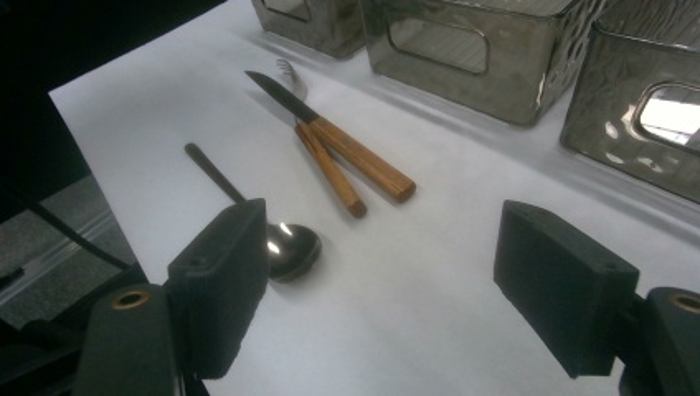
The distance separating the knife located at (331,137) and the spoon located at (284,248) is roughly 9cm.
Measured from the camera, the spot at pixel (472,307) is 18cm away.
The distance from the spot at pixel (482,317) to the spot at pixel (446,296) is 2cm.
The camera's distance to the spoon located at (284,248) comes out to 20cm.
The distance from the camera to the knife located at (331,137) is 26cm.
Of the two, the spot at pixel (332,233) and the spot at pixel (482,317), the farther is the spot at pixel (332,233).
